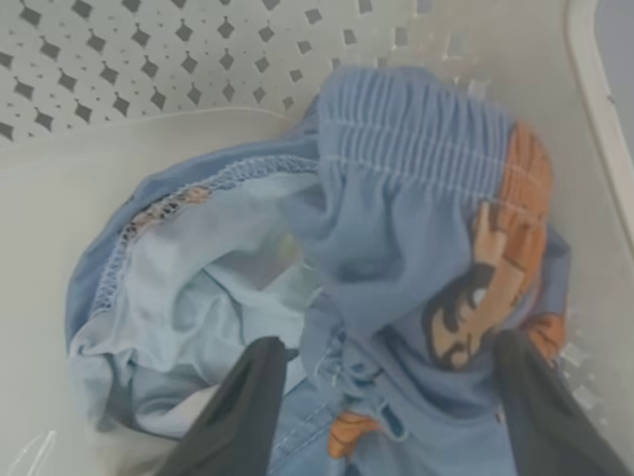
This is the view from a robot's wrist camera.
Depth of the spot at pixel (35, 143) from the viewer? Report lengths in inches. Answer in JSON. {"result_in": 8}
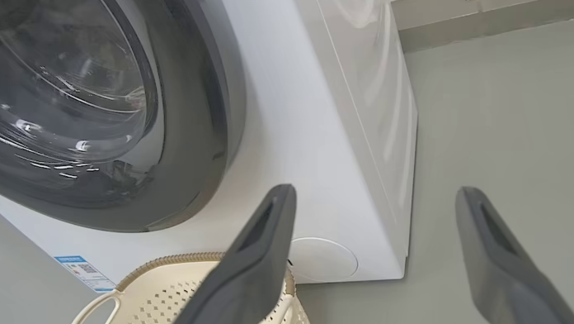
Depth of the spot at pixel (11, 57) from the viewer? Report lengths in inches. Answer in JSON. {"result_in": 20}
